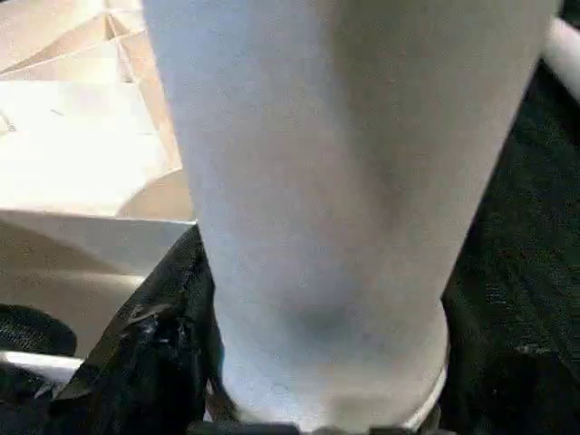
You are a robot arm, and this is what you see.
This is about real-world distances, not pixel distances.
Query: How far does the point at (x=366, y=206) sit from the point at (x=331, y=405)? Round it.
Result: About 0.05 m
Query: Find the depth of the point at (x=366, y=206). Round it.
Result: About 0.05 m
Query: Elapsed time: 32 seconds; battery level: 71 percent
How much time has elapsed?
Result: 32 seconds
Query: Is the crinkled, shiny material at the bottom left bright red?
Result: Black
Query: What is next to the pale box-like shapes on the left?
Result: A large, plain, pale cylinder-like object is to the right of them.
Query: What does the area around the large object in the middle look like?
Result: There is dark, black material around it, with pale box-like shapes to the left.
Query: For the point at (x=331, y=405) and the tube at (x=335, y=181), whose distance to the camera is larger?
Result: The point at (x=331, y=405)
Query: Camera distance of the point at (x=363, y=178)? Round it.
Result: About 0.04 m
